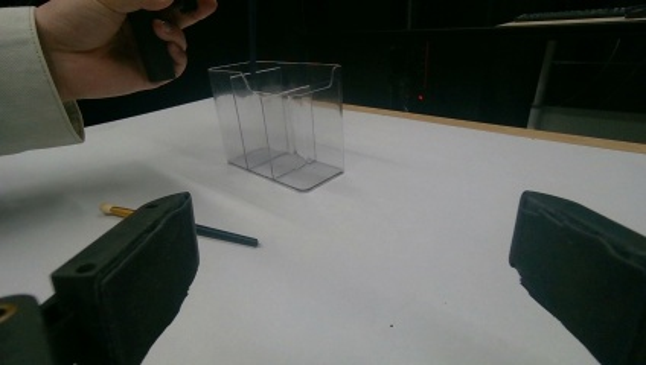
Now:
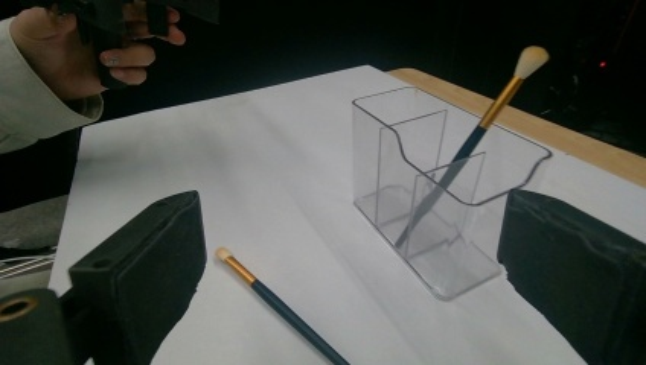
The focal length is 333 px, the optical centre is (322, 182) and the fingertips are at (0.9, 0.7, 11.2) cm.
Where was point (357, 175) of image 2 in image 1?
[227, 149]
